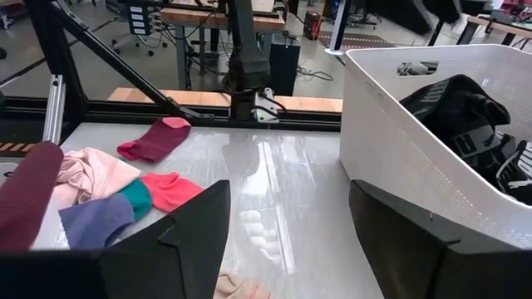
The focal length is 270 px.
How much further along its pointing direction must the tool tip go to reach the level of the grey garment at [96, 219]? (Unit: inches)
It's 7.7 inches.
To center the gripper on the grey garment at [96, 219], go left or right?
Should be left.
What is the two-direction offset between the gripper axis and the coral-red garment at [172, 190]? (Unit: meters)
Shift 0.162 meters to the left and 0.162 meters down.
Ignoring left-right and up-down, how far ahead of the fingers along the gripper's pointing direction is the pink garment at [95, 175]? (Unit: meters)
0.270 meters in the pointing direction.
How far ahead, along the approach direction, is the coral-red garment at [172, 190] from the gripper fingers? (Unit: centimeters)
28.8 centimeters in the pointing direction.
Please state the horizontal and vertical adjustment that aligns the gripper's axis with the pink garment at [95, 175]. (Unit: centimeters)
Aligning the claw with the pink garment at [95, 175] in the end effector's frame takes 27.0 centimeters to the left and 12.6 centimeters down.
